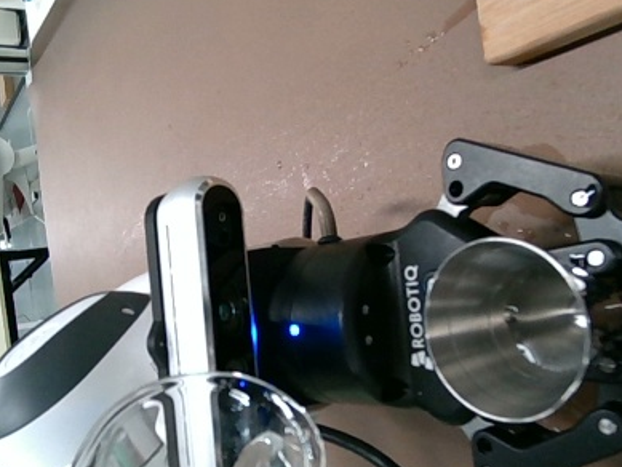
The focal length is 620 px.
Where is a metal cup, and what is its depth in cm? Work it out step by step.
Pixel: (507, 323)
Edges: (509, 239), (509, 421)
Span in the image = 421 - 239 = 182 px
Real span ≈ 5.6 cm
Distance = focal length * real span / span in the image = 620 * 5.6 / 182 = 19.1 cm
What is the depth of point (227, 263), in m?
0.227
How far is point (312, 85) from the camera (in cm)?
41.1
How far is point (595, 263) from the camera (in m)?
0.189
